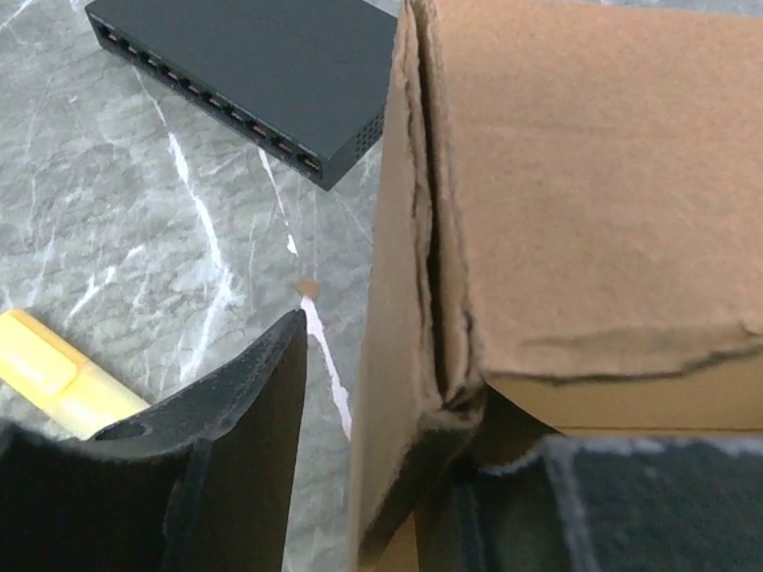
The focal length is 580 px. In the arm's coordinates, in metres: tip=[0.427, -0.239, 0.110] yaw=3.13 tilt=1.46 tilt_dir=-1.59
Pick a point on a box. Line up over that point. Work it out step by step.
Box: at (660, 238)
Where the gripper would land: (355, 323)
Gap right in the image ≈ 0.026 m
Gap up in the image ≈ -0.033 m (measured in the arm's xy plane; from this camera angle, the point appears above the landing spot)
Image right, in the arm's axes = (cos(yaw), sin(yaw)) = (cos(3.13), sin(3.13)) = (-1.000, 0.012)
Image up, in the arm's axes = (-sin(yaw), cos(yaw)) = (-0.012, -1.000)
Move = gap right × image right + gap up × image up = 0.026 × (-1.000, 0.012) + (-0.033) × (-0.012, -1.000) = (-0.026, 0.033) m
New position = tip + move = (0.427, -0.239) + (-0.026, 0.033) = (0.401, -0.206) m
Length of the move = √((-0.026)² + 0.033²) = 0.042 m
Already lined up (within 0.02 m)? 0.042 ≥ 0.02, so no
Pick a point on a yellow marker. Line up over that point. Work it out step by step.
Yellow marker: at (36, 362)
Where the gripper would land: (355, 323)
Gap right in the image ≈ -0.114 m
Gap up in the image ≈ 0.013 m (measured in the arm's xy plane; from this camera angle, the point appears below the landing spot)
Image right, in the arm's axes = (cos(yaw), sin(yaw)) = (cos(3.13), sin(3.13)) = (-1.000, 0.012)
Image up, in the arm's axes = (-sin(yaw), cos(yaw)) = (-0.012, -1.000)
Move = gap right × image right + gap up × image up = -0.114 × (-1.000, 0.012) + 0.013 × (-0.012, -1.000) = (0.114, -0.014) m
New position = tip + move = (0.427, -0.239) + (0.114, -0.014) = (0.541, -0.253) m
Length of the move = √(0.114² + (-0.014)²) = 0.115 m
Already lined up (within 0.02 m)? 0.115 ≥ 0.02, so no
